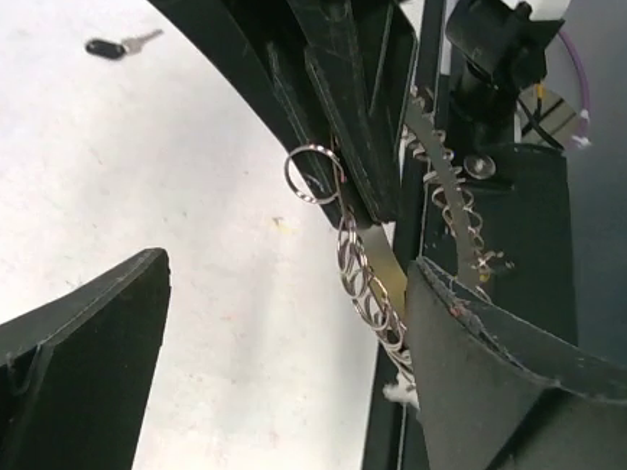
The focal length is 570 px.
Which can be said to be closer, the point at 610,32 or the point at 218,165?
the point at 218,165

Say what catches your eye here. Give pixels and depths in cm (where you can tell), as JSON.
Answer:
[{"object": "white table", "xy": [19, 167], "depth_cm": 54.2}, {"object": "keyring", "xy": [360, 275]}]

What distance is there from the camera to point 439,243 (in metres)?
0.52

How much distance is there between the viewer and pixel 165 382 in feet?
1.47

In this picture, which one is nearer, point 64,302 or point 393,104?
point 64,302

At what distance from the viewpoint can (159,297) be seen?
0.14 m

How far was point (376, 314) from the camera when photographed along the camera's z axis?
214 millimetres

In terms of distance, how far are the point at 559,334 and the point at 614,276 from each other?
8.3 cm

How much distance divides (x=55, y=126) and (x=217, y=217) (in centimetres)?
20.5

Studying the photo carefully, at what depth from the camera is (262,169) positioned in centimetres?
55.0

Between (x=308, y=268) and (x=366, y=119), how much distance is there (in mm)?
320

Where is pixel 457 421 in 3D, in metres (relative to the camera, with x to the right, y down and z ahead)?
(0.024, 0.031, 0.098)

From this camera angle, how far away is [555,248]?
0.52 metres

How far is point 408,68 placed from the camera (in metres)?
0.21

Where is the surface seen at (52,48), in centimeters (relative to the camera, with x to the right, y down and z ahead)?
(-29.5, -21.0, 62.2)

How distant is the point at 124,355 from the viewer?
11.6cm

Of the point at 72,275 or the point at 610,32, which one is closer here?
the point at 72,275

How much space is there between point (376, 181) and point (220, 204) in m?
0.35
